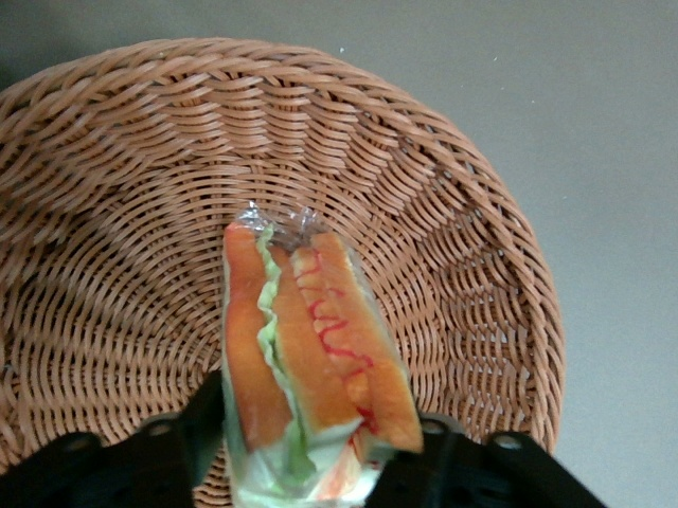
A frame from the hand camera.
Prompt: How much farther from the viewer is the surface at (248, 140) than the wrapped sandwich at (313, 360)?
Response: ~6.1 cm

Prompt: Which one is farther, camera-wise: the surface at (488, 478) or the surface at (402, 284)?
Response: the surface at (402, 284)

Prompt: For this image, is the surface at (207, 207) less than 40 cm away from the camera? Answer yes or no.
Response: yes

